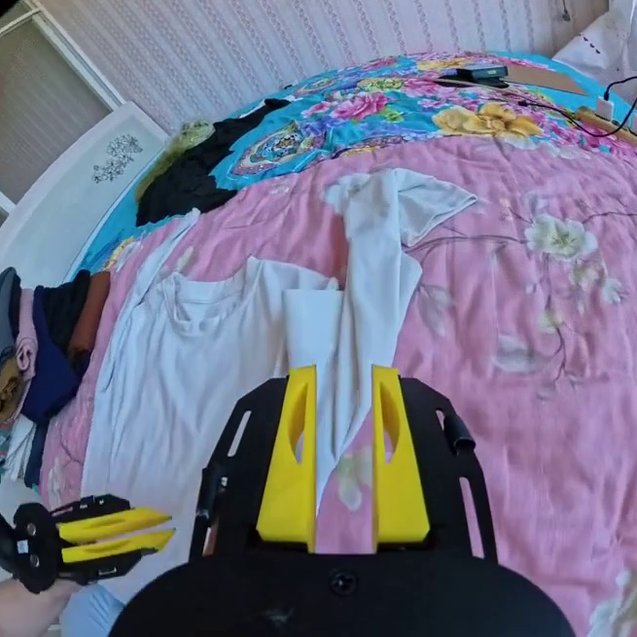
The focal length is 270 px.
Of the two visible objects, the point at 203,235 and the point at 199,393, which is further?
the point at 203,235

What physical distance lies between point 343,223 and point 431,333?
17.4 centimetres

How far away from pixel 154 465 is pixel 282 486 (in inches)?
11.95

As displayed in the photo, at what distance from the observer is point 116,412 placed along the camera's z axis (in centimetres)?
34.1

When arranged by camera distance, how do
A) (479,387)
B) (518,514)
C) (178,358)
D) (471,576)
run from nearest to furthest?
(471,576), (518,514), (479,387), (178,358)

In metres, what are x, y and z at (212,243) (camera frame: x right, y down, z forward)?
(-0.174, -0.127, 0.435)

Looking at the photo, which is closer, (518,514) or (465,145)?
(518,514)

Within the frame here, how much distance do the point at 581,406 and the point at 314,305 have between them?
0.795 ft

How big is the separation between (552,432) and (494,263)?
160 millimetres

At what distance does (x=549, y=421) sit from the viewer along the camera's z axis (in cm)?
14.5

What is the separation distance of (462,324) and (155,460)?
1.196 feet

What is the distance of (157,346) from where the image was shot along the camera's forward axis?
0.370 m

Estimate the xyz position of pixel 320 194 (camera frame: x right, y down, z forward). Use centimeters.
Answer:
(0.1, -17.7, 37.9)

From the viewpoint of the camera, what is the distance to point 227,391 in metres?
0.280

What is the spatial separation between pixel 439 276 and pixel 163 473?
36.2 centimetres

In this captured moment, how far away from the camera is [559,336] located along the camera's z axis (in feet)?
0.567

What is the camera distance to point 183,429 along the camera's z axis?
276 millimetres

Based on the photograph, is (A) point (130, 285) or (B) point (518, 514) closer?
(B) point (518, 514)

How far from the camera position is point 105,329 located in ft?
1.590

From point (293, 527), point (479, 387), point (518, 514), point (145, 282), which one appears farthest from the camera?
point (145, 282)

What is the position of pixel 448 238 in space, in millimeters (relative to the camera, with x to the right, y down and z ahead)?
(131, -86, 261)

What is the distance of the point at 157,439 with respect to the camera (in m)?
0.285

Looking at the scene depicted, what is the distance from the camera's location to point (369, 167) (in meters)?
0.387
